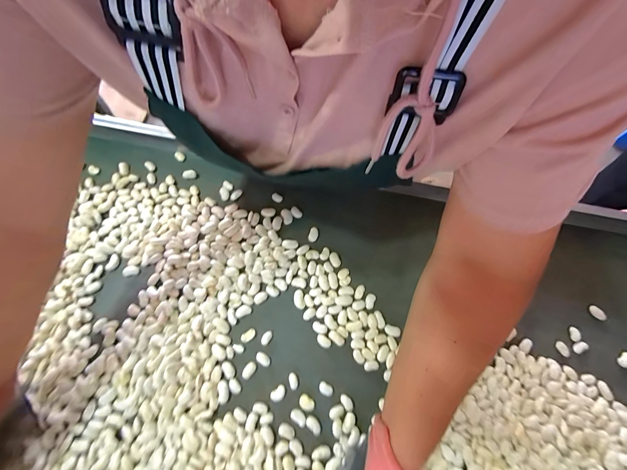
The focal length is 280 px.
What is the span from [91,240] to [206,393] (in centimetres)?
28.4

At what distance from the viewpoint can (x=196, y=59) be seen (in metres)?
0.18

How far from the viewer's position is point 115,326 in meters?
0.39

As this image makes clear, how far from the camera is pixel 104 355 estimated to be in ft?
1.24

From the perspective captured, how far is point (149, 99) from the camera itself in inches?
9.00

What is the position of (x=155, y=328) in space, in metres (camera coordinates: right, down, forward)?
(-0.213, 0.126, 0.381)

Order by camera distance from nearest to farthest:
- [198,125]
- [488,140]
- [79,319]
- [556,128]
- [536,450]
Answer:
[556,128] → [488,140] → [198,125] → [536,450] → [79,319]

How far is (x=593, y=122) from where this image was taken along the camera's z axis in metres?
0.15

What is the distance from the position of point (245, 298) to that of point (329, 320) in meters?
0.12

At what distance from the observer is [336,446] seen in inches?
13.72

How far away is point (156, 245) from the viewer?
0.42 meters

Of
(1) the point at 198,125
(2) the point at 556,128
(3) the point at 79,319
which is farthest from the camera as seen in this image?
(3) the point at 79,319

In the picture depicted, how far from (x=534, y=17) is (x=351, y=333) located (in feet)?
1.16

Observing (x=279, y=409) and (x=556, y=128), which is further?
(x=279, y=409)

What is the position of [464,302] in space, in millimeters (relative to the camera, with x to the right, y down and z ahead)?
(132, 60, 249)

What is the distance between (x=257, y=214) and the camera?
1.447 feet

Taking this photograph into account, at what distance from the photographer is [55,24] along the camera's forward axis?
16.0 cm

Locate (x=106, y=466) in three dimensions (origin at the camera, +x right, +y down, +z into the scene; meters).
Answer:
(-0.245, 0.274, 0.335)

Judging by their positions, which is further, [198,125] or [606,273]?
[606,273]

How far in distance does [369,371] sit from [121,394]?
0.32 meters

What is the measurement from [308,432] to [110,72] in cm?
41.4

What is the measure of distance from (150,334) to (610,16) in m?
0.49

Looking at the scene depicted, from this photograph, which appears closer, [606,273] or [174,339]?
[174,339]
